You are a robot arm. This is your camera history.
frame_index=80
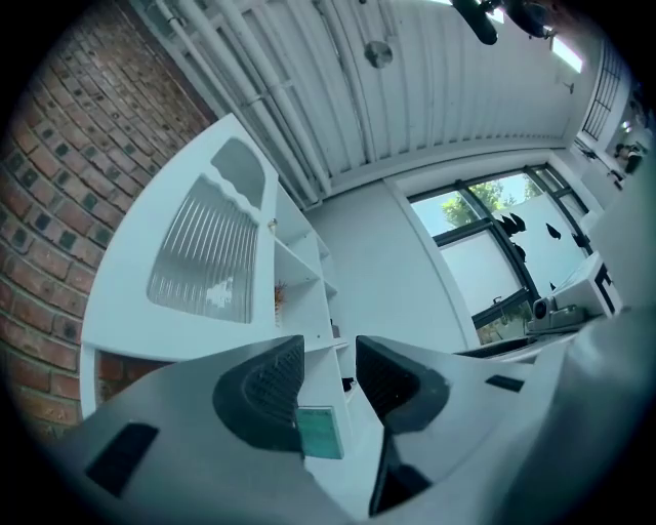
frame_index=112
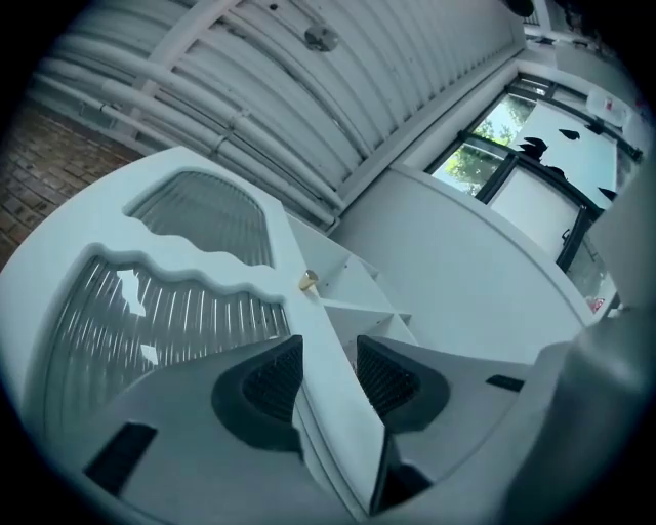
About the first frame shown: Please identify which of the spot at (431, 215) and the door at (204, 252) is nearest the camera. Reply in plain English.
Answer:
From the camera's viewpoint, the closer of the spot at (431, 215) and the door at (204, 252) is the door at (204, 252).
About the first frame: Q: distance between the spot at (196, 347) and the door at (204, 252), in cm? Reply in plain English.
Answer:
In the real scene, the spot at (196, 347) and the door at (204, 252) are separated by 15.4 cm, point to point.
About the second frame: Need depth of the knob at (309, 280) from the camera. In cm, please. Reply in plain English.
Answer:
Along the camera's viewing axis, the knob at (309, 280) is 18.8 cm out.
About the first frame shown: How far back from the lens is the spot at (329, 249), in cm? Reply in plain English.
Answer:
Seen from the camera, the spot at (329, 249) lies at a depth of 137.5 cm.
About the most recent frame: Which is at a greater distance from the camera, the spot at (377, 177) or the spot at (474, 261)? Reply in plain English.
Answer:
Between the spot at (377, 177) and the spot at (474, 261), the object deeper in the scene is the spot at (377, 177).
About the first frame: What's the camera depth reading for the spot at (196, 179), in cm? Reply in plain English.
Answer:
In camera coordinates, the spot at (196, 179) has a depth of 21.2 cm.
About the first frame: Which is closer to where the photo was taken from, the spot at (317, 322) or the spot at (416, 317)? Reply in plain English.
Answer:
Between the spot at (317, 322) and the spot at (416, 317), the one that comes first in depth is the spot at (317, 322).
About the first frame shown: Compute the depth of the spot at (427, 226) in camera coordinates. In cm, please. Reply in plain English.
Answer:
The camera depth at the spot at (427, 226) is 153.9 cm.
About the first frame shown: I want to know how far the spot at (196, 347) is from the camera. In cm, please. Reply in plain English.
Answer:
Relative to the camera, the spot at (196, 347) sits at a depth of 14.1 cm.
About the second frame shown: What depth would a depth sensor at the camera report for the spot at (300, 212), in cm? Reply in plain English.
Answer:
Relative to the camera, the spot at (300, 212) sits at a depth of 115.5 cm.
